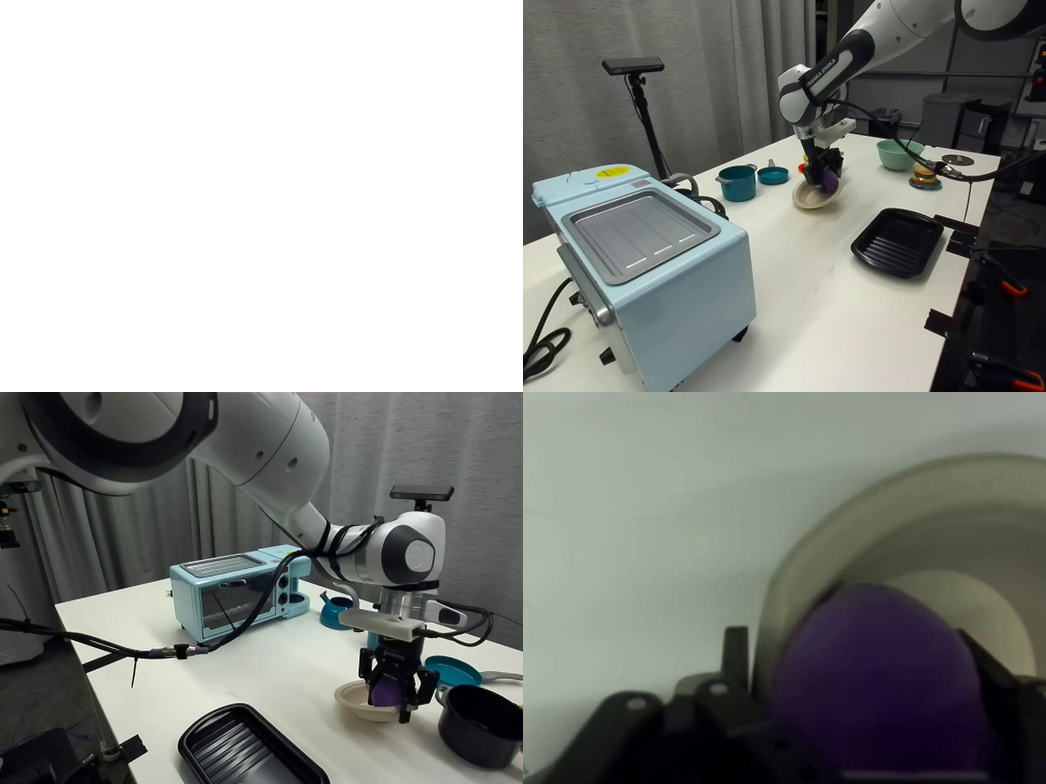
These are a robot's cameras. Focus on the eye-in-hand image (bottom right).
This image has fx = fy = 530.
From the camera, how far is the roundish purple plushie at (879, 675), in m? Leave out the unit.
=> 0.130
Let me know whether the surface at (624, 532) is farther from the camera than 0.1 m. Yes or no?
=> yes
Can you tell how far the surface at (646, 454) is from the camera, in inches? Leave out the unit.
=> 8.6
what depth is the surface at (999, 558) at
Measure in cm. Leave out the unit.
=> 17.9
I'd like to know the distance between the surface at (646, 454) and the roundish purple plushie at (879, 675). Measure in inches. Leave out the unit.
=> 5.6
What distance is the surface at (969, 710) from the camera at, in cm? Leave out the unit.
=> 12.7
